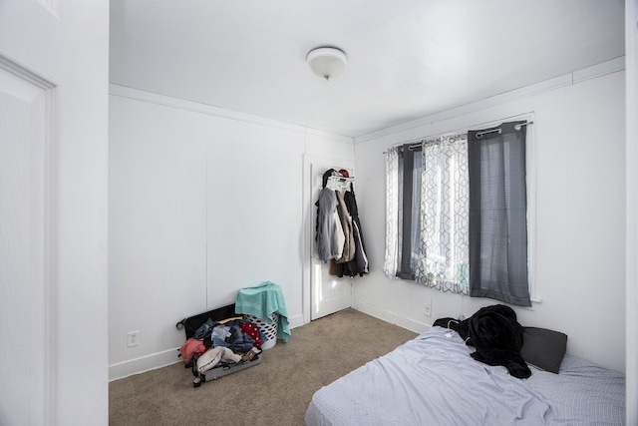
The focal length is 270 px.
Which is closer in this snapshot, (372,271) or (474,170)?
(474,170)

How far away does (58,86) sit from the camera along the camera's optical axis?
1.42ft

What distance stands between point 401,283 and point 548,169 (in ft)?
6.02

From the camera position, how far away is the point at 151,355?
2.37 metres

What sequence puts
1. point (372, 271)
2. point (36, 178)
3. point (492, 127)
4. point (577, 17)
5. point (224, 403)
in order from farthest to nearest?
1. point (372, 271)
2. point (492, 127)
3. point (224, 403)
4. point (577, 17)
5. point (36, 178)

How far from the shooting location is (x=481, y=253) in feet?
8.30

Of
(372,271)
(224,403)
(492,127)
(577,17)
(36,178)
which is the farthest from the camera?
(372,271)

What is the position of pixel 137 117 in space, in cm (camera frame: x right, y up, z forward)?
(-157, 82, 231)

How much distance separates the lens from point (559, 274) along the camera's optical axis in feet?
6.97

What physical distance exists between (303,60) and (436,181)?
1818 mm

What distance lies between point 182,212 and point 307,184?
146cm

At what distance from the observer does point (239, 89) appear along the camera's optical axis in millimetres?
2338

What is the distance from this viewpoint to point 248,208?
2936mm

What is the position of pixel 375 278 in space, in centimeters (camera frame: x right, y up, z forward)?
(75, -88, 358)

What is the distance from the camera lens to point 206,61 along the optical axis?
191 centimetres

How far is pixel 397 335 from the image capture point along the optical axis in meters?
2.99

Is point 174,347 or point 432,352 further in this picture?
point 174,347

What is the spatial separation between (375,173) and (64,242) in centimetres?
342

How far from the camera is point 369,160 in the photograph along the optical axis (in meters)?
3.67

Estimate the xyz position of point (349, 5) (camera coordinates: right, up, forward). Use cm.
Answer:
(16, 108, 140)

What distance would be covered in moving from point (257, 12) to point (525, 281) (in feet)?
9.10

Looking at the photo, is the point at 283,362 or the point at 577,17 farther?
the point at 283,362

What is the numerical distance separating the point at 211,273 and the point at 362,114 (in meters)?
2.30
